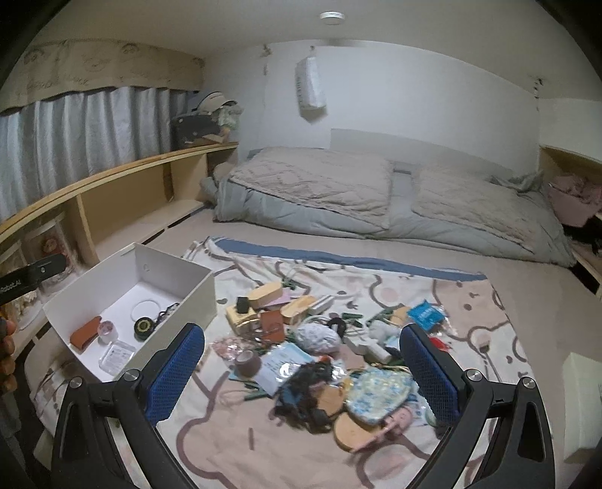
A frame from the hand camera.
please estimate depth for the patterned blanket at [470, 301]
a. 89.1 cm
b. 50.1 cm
b
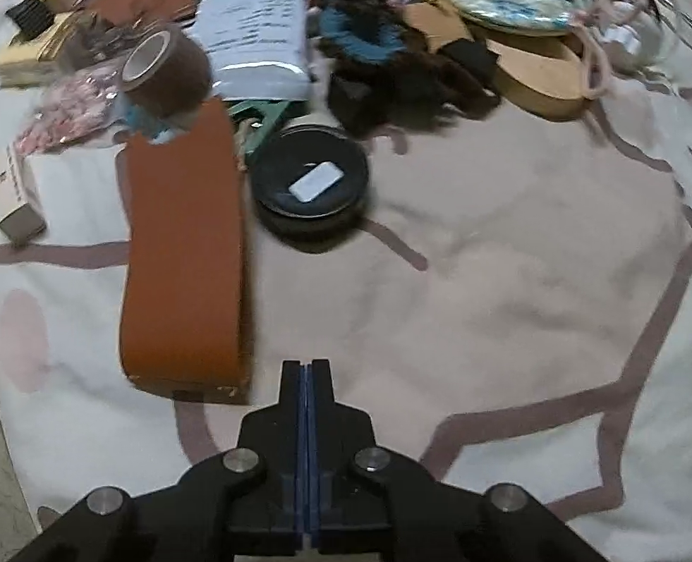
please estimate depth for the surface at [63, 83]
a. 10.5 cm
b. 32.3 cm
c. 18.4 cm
c
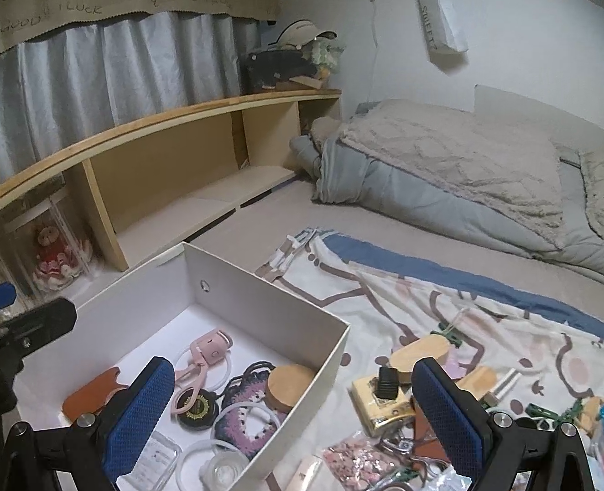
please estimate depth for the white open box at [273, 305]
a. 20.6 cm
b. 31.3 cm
b
